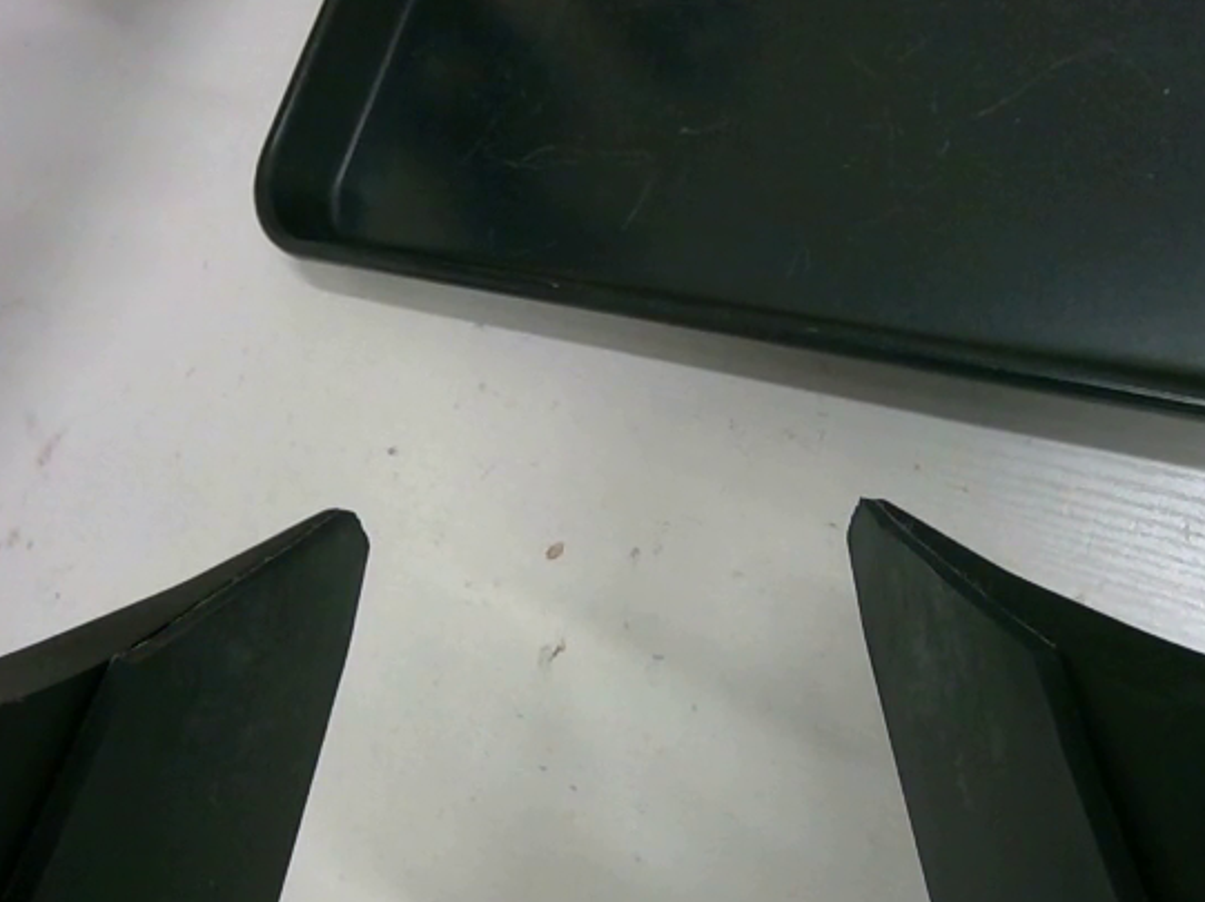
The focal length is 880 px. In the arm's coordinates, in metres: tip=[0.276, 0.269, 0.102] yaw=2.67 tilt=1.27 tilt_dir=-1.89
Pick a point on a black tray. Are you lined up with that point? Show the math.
Black tray: pixel (1003, 123)
Where the gripper would land if it went straight down: (757, 592)
Error right in the image ≈ 0.074 m
Error up in the image ≈ 0.111 m
Image right, in the arm's axes = (cos(yaw), sin(yaw)) = (cos(2.67), sin(2.67)) = (-0.891, 0.454)
Image up, in the arm's axes = (-sin(yaw), cos(yaw)) = (-0.454, -0.891)
Move = error right * image right + error up * image up = 0.074 * (-0.891, 0.454) + 0.111 * (-0.454, -0.891) = (-0.116, -0.065) m
Goal = tip + move = (0.276, 0.269) + (-0.116, -0.065) = (0.160, 0.204) m
Distance to move = sqrt((-0.116)^2 + (-0.065)^2) = 0.133 m
Lined up (within 0.02 m)? 0.133 >= 0.02, so no
